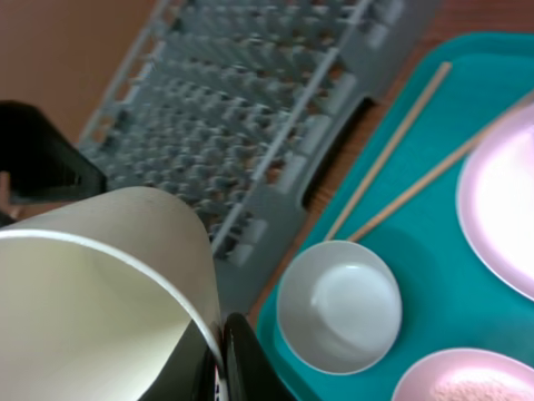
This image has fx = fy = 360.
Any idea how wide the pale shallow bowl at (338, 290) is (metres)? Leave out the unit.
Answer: 0.114
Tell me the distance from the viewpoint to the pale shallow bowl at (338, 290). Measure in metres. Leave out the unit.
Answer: 0.375
